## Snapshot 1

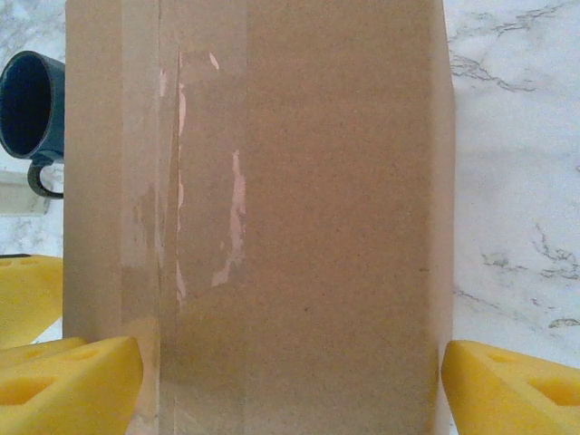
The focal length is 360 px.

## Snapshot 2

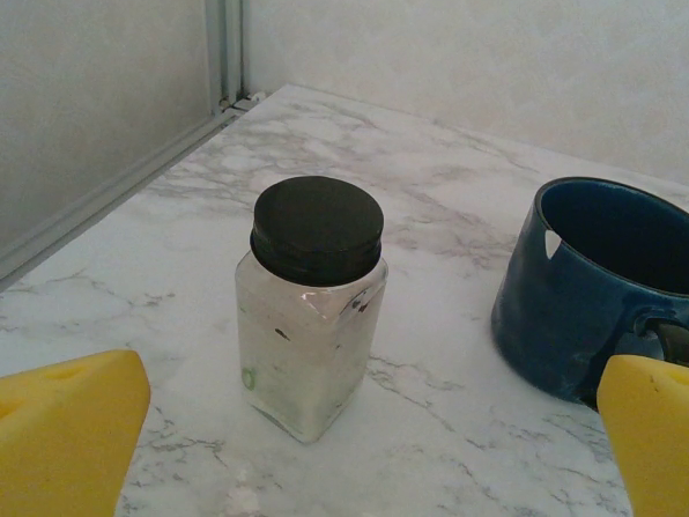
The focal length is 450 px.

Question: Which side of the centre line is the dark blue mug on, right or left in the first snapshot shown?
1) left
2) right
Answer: 1

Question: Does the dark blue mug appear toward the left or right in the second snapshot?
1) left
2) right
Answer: 2

